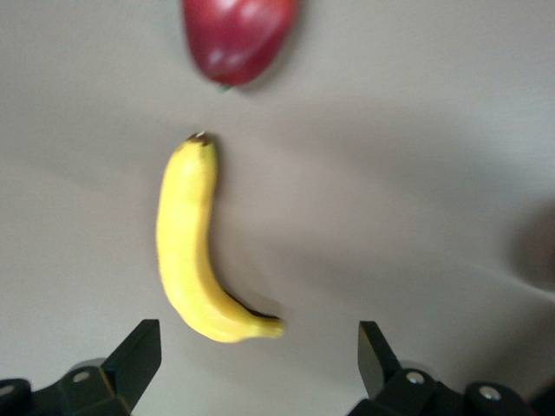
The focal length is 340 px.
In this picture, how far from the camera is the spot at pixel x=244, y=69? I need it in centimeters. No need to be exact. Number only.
20
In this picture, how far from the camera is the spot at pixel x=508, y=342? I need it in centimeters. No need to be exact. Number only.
29
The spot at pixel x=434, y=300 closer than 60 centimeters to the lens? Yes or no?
Yes.
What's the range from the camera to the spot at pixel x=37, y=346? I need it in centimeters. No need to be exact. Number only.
38
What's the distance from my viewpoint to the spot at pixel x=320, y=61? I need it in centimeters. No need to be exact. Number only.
23
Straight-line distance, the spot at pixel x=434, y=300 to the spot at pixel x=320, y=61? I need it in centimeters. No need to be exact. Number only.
22
